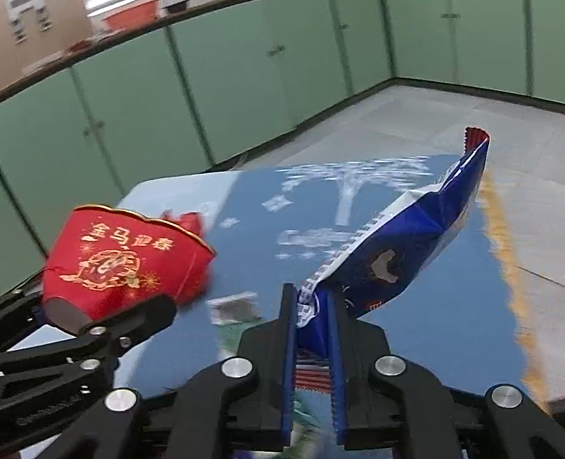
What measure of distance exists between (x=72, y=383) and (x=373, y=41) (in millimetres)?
2344

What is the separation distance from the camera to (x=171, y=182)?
0.601 m

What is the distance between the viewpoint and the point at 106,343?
0.137 m

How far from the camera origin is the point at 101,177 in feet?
4.677

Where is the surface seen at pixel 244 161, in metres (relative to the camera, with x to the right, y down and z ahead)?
(-0.187, -0.334, 1.834)

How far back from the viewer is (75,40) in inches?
51.82

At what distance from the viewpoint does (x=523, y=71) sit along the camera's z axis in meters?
1.518

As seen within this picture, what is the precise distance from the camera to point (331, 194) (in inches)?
18.02

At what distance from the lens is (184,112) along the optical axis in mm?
1544

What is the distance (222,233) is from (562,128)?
1.721 m

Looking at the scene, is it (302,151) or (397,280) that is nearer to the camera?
(397,280)

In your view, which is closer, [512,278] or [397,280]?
[397,280]

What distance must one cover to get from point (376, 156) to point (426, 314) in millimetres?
1377

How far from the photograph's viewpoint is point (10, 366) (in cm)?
11.2

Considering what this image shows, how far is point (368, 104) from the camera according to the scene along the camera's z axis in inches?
83.41

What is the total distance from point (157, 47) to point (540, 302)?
1598 millimetres

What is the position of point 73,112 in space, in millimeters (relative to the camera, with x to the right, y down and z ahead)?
(-823, -432, 1257)

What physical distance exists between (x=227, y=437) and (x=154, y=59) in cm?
157.9

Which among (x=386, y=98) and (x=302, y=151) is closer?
(x=302, y=151)

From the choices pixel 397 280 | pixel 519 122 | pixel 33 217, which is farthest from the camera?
pixel 519 122

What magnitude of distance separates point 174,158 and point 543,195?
1.481 meters

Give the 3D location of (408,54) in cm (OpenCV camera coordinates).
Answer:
(77.1, -107.2, 205.7)

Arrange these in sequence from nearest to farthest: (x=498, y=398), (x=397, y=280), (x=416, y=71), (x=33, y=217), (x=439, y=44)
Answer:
(x=498, y=398)
(x=397, y=280)
(x=33, y=217)
(x=439, y=44)
(x=416, y=71)
